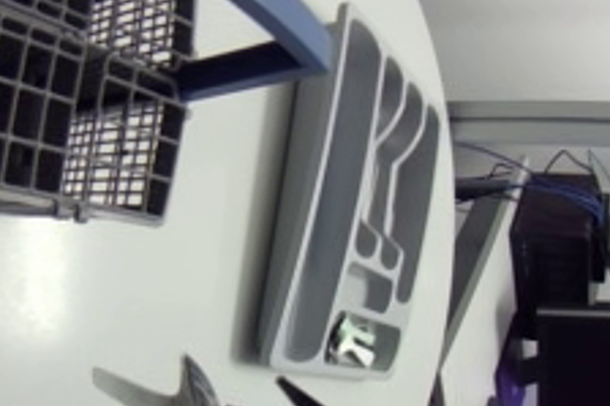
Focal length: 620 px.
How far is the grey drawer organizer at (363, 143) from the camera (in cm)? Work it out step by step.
Real span ≈ 35.9 cm
Edge pixels: (326, 374), (380, 41)
Apparent span = √((380 - 326)² + (374 - 41)²) = 337 px
Distance from the camera = focal length × real span / apparent span = 620 × 35.9 / 337 = 66.0 cm
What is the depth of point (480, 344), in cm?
120.2
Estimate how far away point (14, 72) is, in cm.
22.8
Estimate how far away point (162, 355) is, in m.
0.473
